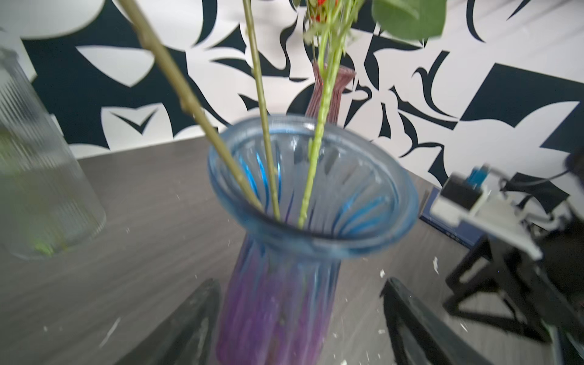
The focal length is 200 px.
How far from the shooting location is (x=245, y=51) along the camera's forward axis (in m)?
0.555

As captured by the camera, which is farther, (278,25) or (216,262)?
(278,25)

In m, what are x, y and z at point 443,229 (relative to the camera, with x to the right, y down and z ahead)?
(0.295, 0.106, 0.419)

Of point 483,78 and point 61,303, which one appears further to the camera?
point 483,78

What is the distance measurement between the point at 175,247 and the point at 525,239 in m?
0.400

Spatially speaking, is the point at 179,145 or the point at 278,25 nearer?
the point at 179,145

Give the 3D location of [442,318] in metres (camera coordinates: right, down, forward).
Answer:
(0.197, 0.186, 0.283)

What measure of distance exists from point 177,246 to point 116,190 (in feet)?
0.529

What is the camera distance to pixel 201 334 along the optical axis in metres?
0.082

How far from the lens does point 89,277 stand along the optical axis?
9.17 inches

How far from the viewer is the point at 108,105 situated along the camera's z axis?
406 millimetres

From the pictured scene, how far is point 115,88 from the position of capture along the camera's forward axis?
402mm

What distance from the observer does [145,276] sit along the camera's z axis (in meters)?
0.246

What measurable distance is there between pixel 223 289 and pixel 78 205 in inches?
7.87

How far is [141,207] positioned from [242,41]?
0.444 metres

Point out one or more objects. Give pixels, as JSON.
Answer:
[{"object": "blue-and-purple vase", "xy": [284, 300]}]

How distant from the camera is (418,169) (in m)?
0.659

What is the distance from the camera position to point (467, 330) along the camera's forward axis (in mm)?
276
